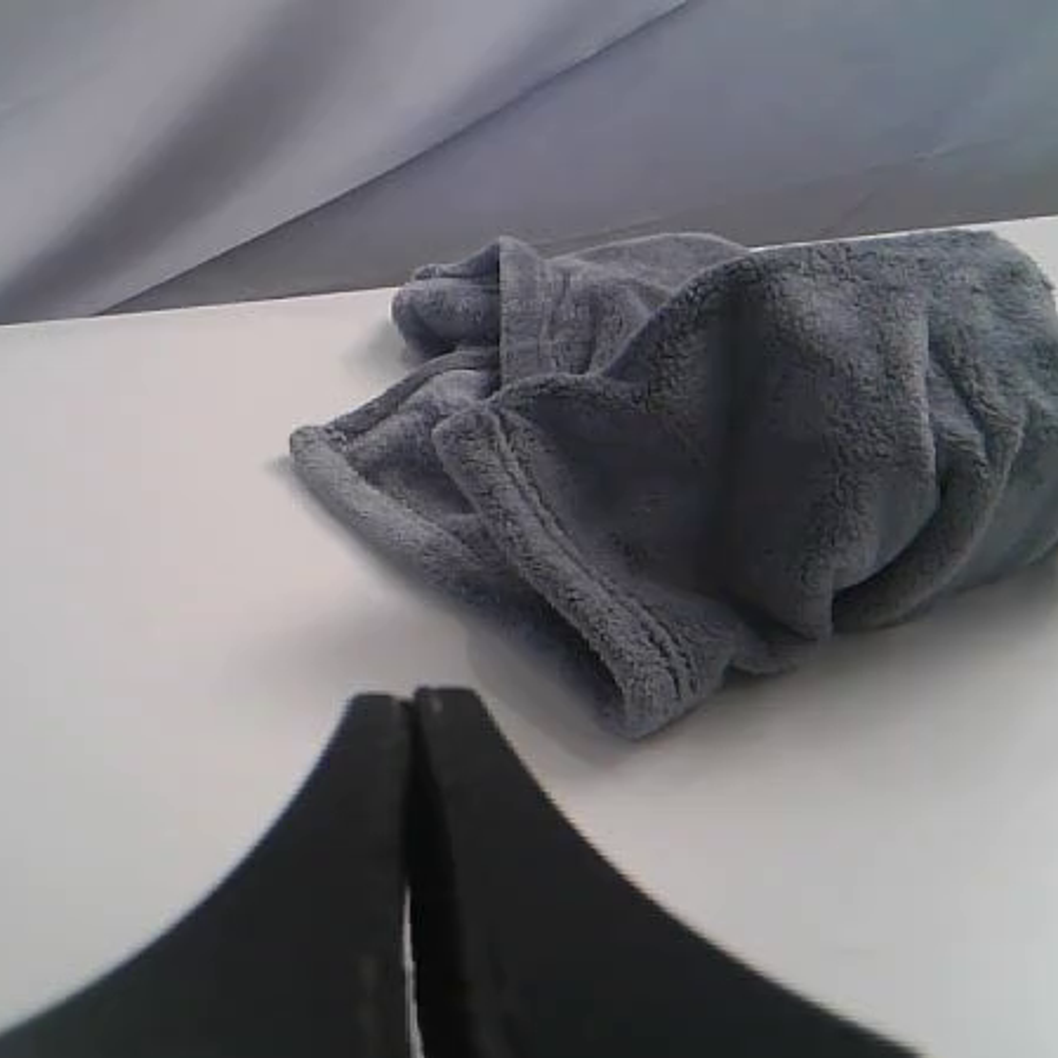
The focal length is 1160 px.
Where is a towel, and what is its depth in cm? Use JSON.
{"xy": [759, 448], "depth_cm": 35.2}
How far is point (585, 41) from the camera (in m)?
1.019
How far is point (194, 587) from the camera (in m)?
0.458
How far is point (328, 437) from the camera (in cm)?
51.8
